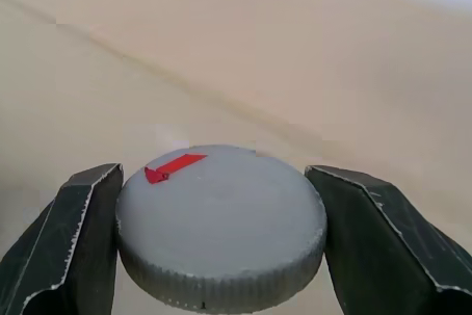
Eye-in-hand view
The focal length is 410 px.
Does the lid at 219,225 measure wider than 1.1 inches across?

yep

